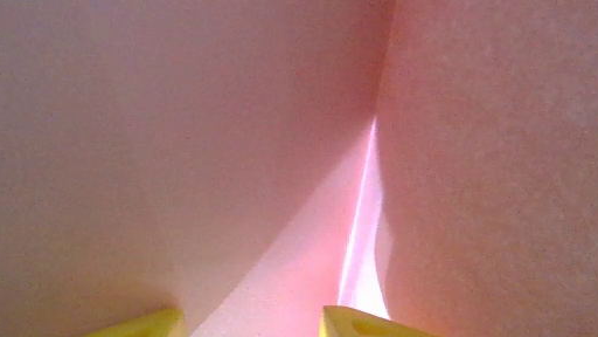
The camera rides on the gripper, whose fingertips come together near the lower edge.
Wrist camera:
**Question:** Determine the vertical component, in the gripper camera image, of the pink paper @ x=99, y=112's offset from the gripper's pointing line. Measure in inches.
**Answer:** 2.0 inches up

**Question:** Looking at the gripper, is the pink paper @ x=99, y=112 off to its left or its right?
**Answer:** Left

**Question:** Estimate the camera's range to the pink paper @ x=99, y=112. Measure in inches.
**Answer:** About 2.5 inches

